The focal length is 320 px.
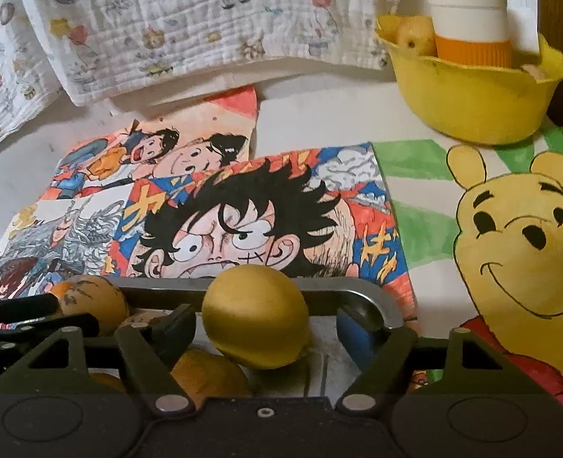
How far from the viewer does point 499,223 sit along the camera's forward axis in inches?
8.26

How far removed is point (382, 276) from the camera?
20.2 centimetres

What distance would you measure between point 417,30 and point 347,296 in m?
0.275

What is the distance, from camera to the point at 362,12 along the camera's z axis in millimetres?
300

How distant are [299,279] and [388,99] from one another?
27.6 centimetres

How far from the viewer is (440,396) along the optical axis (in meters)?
0.052

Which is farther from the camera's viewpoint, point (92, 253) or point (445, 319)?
point (92, 253)

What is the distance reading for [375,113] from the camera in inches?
13.53

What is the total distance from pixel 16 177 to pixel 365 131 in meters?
0.736

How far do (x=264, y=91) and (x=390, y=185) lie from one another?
249 mm

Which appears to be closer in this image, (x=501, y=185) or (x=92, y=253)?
(x=501, y=185)

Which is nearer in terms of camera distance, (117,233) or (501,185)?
(501,185)

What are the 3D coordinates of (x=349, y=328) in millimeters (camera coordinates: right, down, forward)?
(27, 39, 119)

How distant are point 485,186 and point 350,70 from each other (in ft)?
0.791

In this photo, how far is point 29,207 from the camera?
37.4cm

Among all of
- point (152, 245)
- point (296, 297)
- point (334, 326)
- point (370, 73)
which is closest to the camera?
point (296, 297)

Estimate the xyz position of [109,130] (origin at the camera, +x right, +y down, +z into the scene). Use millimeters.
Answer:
(-290, -170, 468)

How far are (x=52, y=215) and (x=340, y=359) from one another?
1.335ft

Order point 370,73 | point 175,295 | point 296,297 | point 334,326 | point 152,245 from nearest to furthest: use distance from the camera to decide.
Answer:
1. point 296,297
2. point 334,326
3. point 175,295
4. point 152,245
5. point 370,73

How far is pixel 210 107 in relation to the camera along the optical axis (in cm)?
42.6

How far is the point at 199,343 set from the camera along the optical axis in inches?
7.89

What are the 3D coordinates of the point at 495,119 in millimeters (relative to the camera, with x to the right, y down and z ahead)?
(190, -97, 224)

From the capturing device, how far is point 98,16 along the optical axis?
0.287 meters
